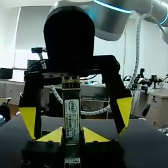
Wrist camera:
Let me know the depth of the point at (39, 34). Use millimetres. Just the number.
2826
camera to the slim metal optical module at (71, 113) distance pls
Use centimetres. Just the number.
10.5
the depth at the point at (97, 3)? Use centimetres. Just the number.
27.1
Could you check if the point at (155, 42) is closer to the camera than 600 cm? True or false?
True
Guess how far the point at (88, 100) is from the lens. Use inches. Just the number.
106.2
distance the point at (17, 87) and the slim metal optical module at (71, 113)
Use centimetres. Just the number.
317.7
